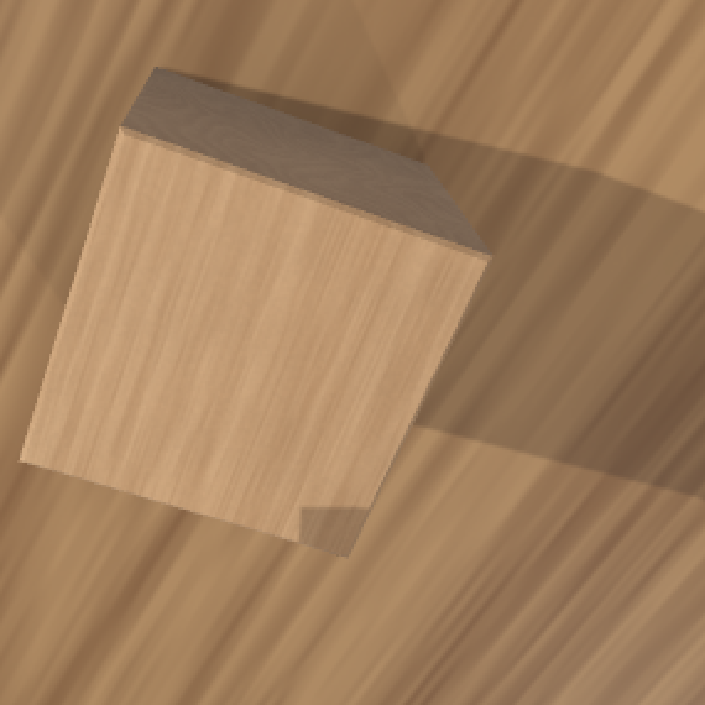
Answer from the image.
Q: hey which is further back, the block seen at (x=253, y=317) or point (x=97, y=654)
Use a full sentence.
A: Of the block seen at (x=253, y=317) and point (x=97, y=654), the more distant from the viewpoint is point (x=97, y=654).
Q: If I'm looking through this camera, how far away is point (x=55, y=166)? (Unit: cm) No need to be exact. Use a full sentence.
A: The range from the camera to point (x=55, y=166) is 16 cm.
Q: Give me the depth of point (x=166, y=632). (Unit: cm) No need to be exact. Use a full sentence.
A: The distance between the lens and point (x=166, y=632) is 21 cm.
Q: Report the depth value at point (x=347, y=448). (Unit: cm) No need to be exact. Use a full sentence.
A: Seen from the camera, point (x=347, y=448) lies at a depth of 13 cm.
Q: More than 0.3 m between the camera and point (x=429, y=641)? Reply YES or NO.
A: NO.
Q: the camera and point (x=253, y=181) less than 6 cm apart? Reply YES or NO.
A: NO.
